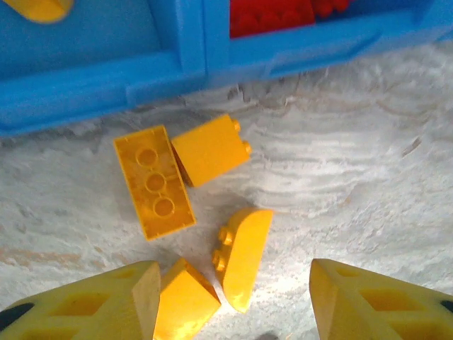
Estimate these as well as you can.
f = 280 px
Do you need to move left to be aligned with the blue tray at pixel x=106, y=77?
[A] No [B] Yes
B
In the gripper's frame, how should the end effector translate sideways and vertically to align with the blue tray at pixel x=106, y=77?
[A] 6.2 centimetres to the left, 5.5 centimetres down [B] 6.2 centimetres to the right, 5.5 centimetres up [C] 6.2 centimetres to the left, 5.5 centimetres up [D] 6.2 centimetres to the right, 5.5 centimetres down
C
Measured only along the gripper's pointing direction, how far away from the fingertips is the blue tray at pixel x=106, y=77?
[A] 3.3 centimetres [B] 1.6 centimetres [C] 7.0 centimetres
C
